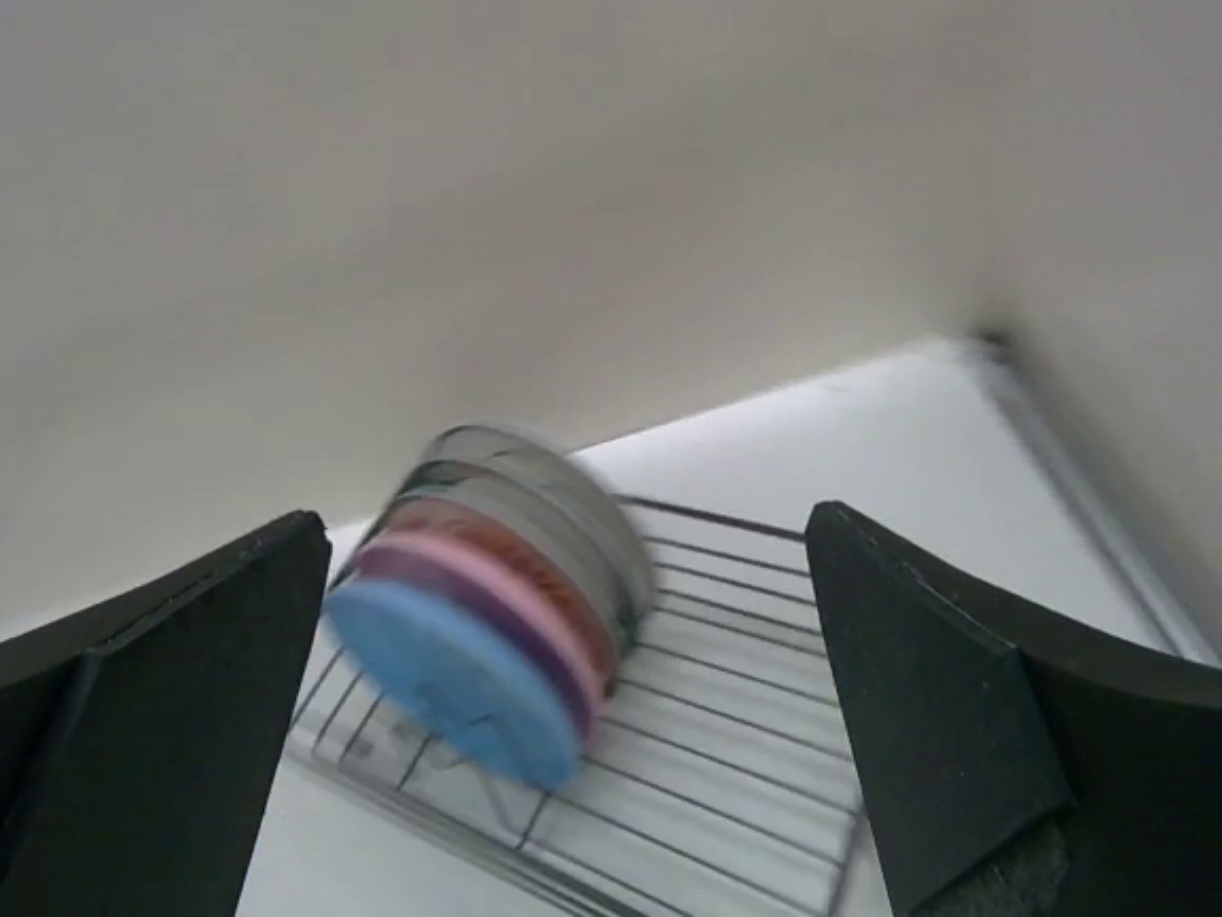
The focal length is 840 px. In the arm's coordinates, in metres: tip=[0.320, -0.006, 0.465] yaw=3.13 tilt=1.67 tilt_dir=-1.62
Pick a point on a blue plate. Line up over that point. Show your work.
Blue plate: at (454, 674)
Going straight down, the gripper lands: below the image
Error right in the image ≈ -0.172 m
Error up in the image ≈ 0.146 m
Image right, in the arm's axes = (cos(yaw), sin(yaw)) = (cos(3.13), sin(3.13)) = (-1.000, 0.012)
Image up, in the arm's axes = (-sin(yaw), cos(yaw)) = (-0.012, -1.000)
Move = error right · image right + error up · image up = -0.172 · (-1.000, 0.012) + 0.146 · (-0.012, -1.000) = (0.170, -0.148) m
Goal = tip + move = (0.320, -0.006) + (0.170, -0.148) = (0.490, -0.154) m
Distance to move = √(0.170² + (-0.148)²) = 0.225 m
Lined up before moving (within 0.02 m)? 0.225 ≥ 0.02, so no
